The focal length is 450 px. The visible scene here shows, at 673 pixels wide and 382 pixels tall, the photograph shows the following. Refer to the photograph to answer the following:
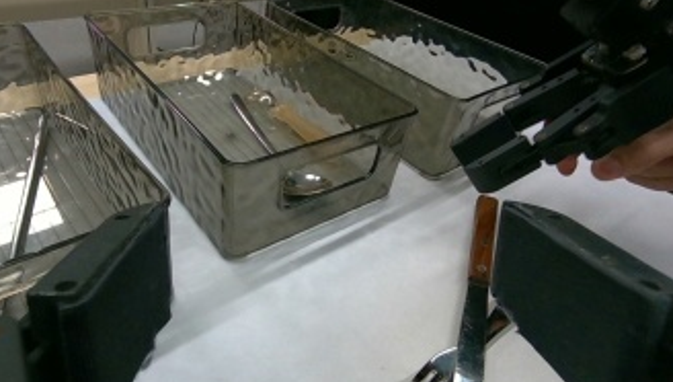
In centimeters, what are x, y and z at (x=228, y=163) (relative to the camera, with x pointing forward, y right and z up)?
(23.4, -5.8, 1.5)

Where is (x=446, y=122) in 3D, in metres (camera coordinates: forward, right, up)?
(0.360, 0.085, 0.054)

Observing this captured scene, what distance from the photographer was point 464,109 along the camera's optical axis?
35.2 cm

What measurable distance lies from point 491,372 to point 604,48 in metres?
0.198

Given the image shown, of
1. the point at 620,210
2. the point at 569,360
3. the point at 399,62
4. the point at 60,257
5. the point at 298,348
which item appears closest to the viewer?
the point at 569,360

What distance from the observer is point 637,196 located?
0.425 metres

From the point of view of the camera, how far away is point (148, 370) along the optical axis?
213 millimetres

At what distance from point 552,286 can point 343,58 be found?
36.4 cm

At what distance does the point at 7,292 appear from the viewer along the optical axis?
163mm

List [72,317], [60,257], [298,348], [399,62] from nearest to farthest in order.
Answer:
[72,317] < [60,257] < [298,348] < [399,62]

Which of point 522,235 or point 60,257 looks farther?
point 60,257

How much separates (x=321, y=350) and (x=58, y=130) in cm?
27.5

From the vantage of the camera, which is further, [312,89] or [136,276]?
[312,89]

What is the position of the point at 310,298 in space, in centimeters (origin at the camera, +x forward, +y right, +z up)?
(26.8, -1.6, -6.5)

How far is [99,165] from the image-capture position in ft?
0.912

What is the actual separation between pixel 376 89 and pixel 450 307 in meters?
0.165

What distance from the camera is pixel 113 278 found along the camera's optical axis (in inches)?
2.70

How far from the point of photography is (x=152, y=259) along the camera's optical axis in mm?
82

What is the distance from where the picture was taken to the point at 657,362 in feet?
0.221

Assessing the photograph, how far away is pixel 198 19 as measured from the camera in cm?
44.0

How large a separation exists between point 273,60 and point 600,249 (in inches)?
15.71

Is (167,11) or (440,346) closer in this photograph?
(440,346)

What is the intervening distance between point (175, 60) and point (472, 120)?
297 mm
